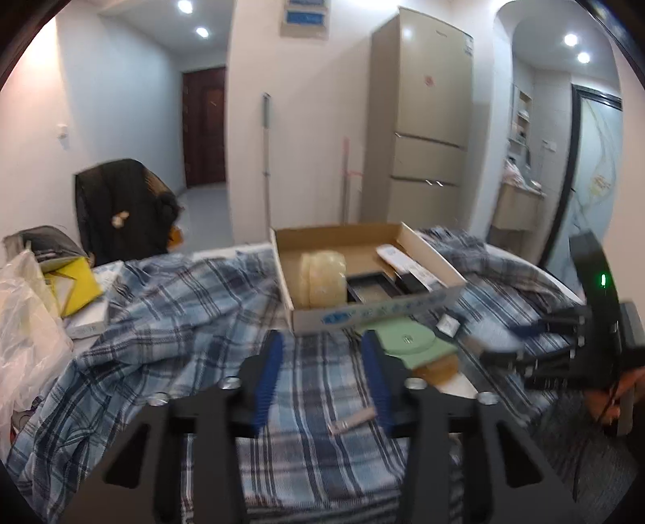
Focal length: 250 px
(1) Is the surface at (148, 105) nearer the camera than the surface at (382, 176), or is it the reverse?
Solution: surface at (382, 176)
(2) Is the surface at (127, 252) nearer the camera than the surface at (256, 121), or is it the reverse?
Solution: surface at (127, 252)
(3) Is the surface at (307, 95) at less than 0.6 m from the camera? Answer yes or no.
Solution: No
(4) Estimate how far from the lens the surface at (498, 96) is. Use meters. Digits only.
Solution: 1.06
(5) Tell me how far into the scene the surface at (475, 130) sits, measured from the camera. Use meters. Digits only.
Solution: 1.32
